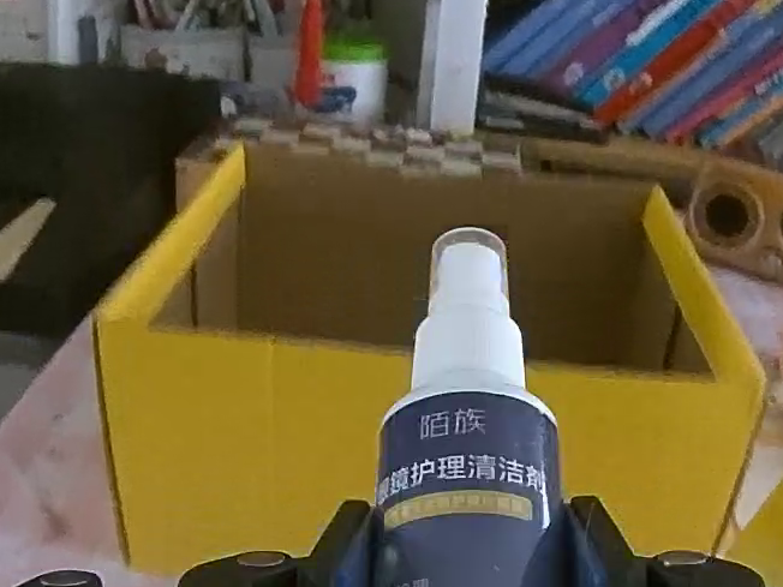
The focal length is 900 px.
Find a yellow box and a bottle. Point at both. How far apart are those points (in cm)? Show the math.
Yellow box: pixel (261, 435), depth: about 31.2 cm
Bottle: pixel (468, 472), depth: about 13.1 cm
Gap across the image: about 7.9 cm
Depth gap = 31.2 - 13.1 = 18.1 cm
Straight-line distance = sqrt(gap across the image^2 + depth gap^2) = sqrt(7.9^2 + 18.1^2) = 19.7 cm
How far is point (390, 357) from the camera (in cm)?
29.8
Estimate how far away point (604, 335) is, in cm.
52.7
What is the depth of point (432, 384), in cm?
14.9
